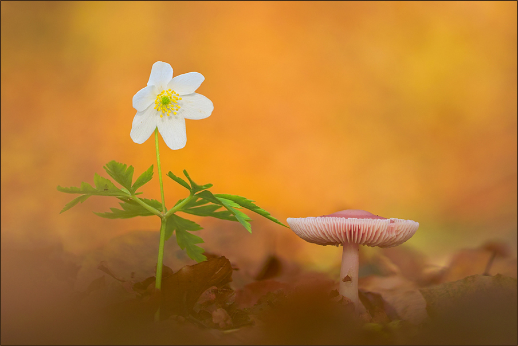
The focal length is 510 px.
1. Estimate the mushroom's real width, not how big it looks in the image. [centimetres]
4.8
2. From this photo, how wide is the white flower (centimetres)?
3.5
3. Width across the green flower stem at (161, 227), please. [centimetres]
0.2
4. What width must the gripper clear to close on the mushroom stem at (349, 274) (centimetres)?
0.7
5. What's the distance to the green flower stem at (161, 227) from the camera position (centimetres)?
18.9
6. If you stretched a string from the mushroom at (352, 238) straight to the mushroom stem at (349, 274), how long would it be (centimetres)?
1.5
